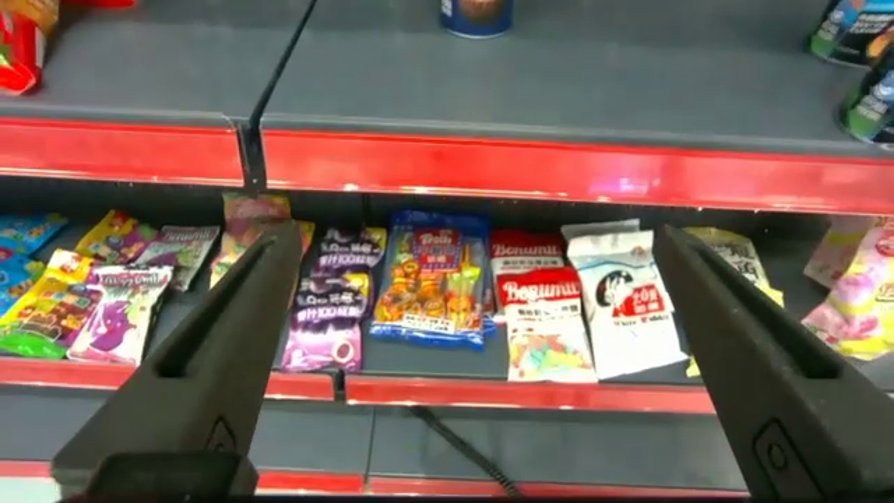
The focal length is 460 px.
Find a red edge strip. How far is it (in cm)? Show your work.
Pixel: (317, 161)
Edges: (577, 200), (579, 144)
Span in the image = √((579 − 577)² + (200 − 144)²) = 56 px
True span ≈ 3.9 cm
Distance from the camera = focal length × true span / span in the image = 460 × 3.9 / 56 = 32.0 cm
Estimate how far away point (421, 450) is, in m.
0.95
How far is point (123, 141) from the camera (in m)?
0.32
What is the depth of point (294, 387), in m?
0.63
